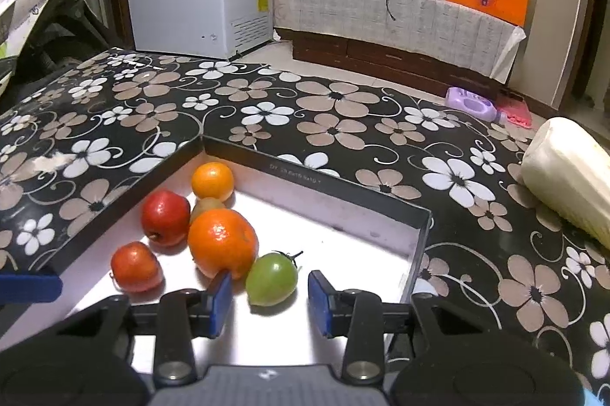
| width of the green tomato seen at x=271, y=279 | 1.1 in |
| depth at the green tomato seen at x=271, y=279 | 6.4 in |
